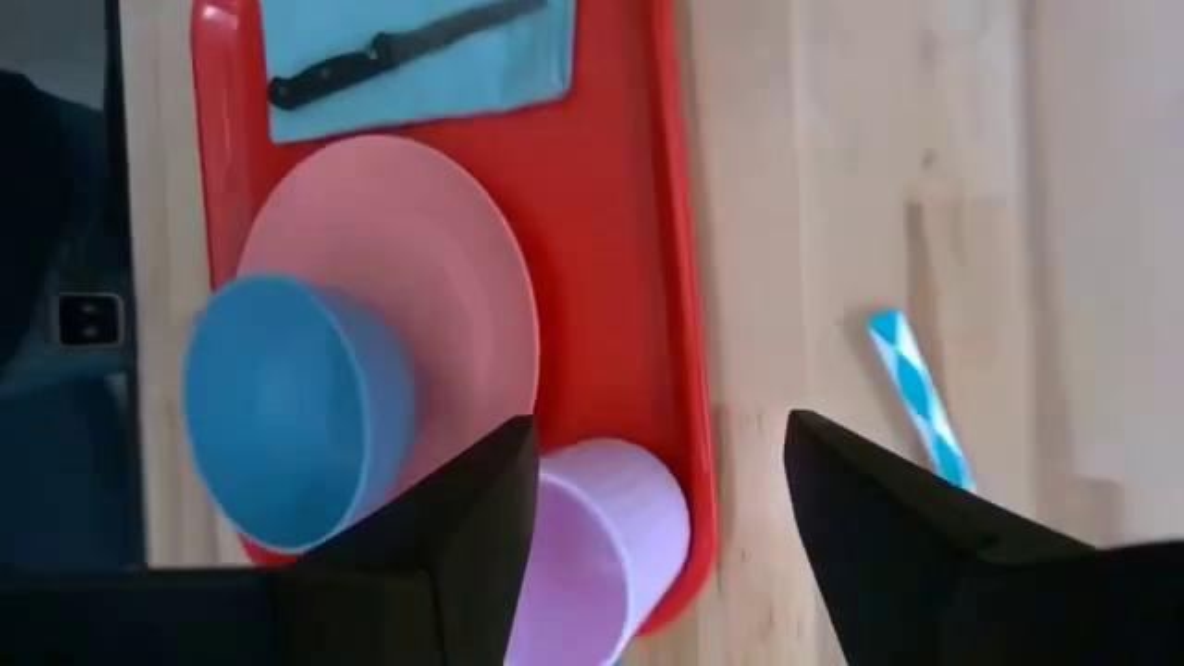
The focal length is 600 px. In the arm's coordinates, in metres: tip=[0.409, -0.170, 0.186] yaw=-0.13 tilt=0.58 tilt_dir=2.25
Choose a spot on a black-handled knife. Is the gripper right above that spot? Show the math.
Black-handled knife: at (352, 67)
Where the gripper would land: (793, 384)
Gap right in the picture: about -0.263 m
Gap up in the picture: about 0.193 m
Picture right, in the arm's axes = (cos(yaw), sin(yaw)) = (cos(-0.13), sin(-0.13)) = (0.992, -0.130)
Picture up, in the arm's axes = (-sin(yaw), cos(yaw)) = (0.130, 0.992)
Move = gap right * picture right + gap up * picture up = -0.263 * (0.992, -0.130) + 0.193 * (0.130, 0.992) = (-0.236, 0.226) m
New position = tip + move = (0.409, -0.170) + (-0.236, 0.226) = (0.173, 0.056) m
Length of the move = sqrt((-0.236)^2 + 0.226^2) = 0.327 m
Lined up (within 0.02 m)? 0.327 >= 0.02, so no
